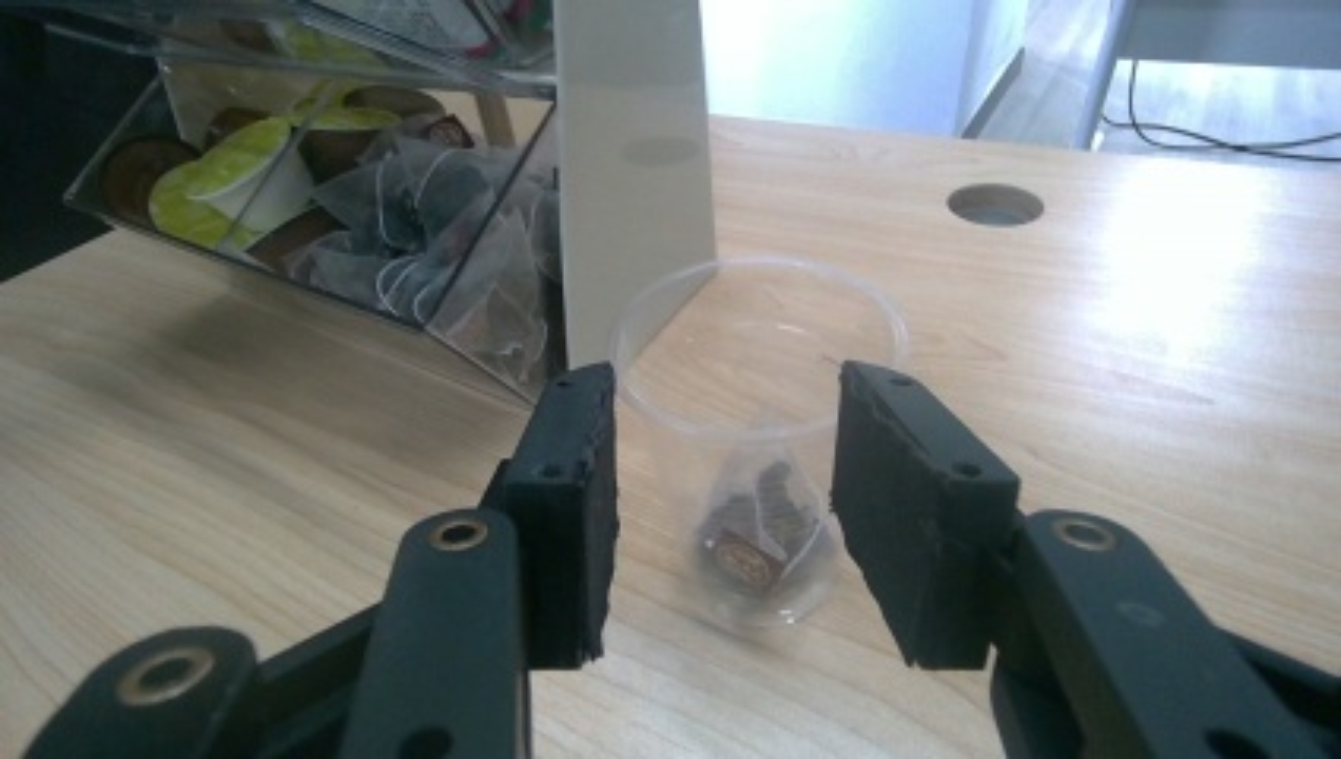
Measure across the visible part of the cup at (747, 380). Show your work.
Real size ≈ 10.5 cm
Edges: (684, 578), (785, 261)
Size in the image = √((785 - 684)² + (578 - 261)²) = 333 px
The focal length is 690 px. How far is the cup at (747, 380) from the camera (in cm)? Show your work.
Distance = focal length × real size / size in the image = 690 × 10.5 / 333 = 21.8 cm
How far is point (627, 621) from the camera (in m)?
0.21
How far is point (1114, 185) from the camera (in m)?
0.39
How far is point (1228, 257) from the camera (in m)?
0.32
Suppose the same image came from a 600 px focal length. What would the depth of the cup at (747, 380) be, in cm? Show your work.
Distance = focal length × real size / size in the image = 600 × 10.5 / 333 = 18.9 cm
